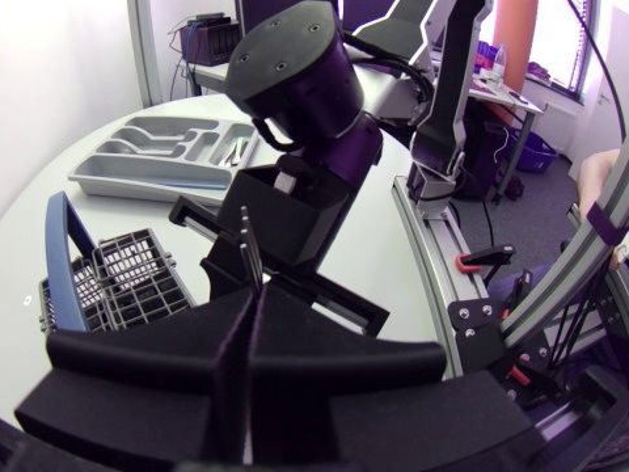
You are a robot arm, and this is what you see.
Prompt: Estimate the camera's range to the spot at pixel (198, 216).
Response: roughly 19.5 centimeters

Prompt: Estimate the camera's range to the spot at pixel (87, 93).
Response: roughly 70.0 centimeters

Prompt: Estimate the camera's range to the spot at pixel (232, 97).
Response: roughly 11.9 centimeters

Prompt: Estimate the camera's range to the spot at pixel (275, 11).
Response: roughly 103.1 centimeters

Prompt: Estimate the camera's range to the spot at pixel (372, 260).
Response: roughly 44.2 centimeters

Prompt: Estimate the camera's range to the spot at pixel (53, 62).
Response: roughly 49.3 centimeters

